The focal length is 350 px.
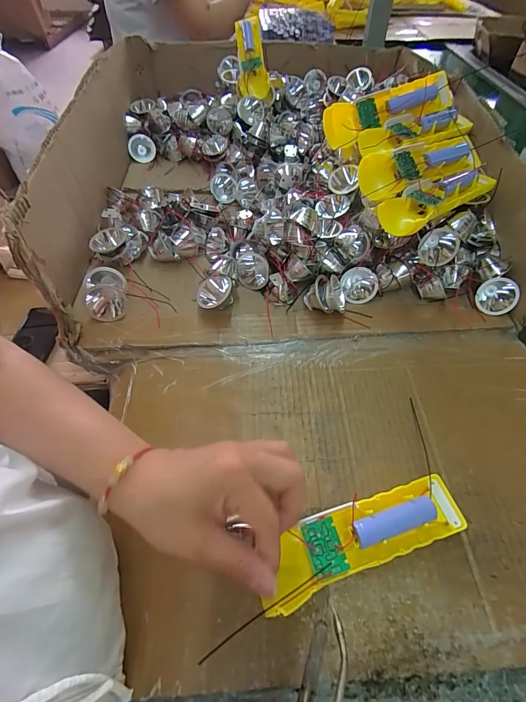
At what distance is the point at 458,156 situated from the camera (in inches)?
14.18

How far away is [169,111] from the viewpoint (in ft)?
1.78

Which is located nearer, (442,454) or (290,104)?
(442,454)

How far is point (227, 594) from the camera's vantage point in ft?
0.88

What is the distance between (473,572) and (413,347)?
0.649 ft

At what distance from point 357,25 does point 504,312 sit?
94.7cm

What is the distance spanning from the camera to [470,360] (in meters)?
0.36

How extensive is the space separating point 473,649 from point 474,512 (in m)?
0.09

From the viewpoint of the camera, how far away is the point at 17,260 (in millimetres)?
291

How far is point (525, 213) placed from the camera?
346mm

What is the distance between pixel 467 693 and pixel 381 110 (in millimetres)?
508

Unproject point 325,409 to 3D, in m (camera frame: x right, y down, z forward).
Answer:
(0.061, 0.055, 0.345)

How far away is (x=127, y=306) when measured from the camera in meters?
0.39

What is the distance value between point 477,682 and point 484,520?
97 millimetres

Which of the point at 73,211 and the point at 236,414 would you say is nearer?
the point at 236,414

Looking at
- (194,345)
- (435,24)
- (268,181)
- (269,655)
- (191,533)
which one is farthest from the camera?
(435,24)

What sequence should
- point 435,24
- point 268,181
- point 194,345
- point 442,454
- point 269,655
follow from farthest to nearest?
point 435,24 → point 268,181 → point 194,345 → point 442,454 → point 269,655

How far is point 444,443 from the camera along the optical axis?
319mm

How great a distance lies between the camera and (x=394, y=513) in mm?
267

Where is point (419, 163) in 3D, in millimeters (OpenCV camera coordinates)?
(165, -199, 349)

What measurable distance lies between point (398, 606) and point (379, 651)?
0.03 meters

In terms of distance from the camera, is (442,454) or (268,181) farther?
(268,181)

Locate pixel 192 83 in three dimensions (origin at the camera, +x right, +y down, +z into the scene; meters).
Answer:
(-0.119, -0.455, 0.565)
